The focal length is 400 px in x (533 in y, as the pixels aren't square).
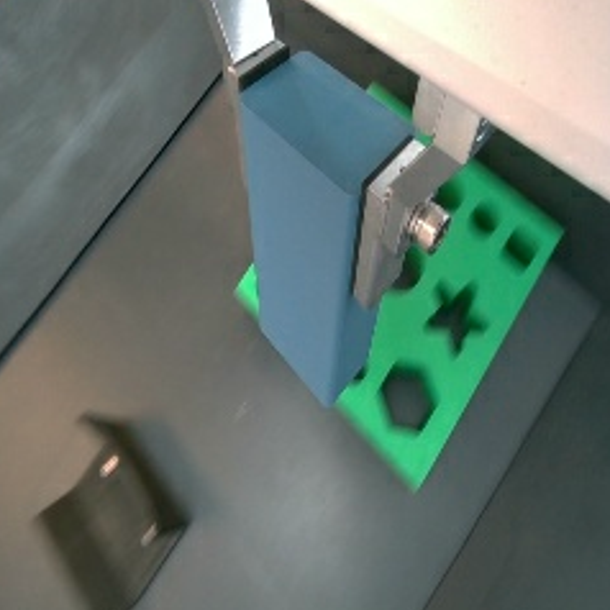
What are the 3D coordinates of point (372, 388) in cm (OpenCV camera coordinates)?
(6.4, 5.9, 38.0)

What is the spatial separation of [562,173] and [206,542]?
17.55 inches

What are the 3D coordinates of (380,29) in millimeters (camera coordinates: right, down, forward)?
(15, -42, 81)

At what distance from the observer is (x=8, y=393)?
1.594ft

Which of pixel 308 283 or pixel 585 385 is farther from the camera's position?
pixel 585 385

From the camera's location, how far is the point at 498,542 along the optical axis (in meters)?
0.36

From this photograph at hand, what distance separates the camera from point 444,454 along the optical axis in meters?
0.41

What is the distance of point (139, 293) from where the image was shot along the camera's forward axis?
490 mm

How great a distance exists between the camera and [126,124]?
502 mm

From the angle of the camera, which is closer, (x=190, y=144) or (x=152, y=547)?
(x=152, y=547)

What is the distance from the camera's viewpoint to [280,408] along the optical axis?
17.25 inches

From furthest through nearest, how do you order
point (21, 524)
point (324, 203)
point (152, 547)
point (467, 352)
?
1. point (21, 524)
2. point (152, 547)
3. point (467, 352)
4. point (324, 203)

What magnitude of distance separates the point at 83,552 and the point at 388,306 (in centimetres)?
36.9

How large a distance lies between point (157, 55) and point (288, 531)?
18.05 inches

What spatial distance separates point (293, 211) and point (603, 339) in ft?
1.32

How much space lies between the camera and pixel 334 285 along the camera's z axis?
13.2 cm

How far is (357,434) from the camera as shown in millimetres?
422

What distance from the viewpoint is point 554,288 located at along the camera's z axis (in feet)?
1.39

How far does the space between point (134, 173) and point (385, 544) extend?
44.8 cm

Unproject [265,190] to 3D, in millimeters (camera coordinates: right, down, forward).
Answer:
(-14, -29, 136)

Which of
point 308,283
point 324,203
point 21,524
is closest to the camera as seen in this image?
point 324,203

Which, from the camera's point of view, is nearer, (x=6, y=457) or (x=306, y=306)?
(x=306, y=306)

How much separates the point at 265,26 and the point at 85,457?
17.80 inches
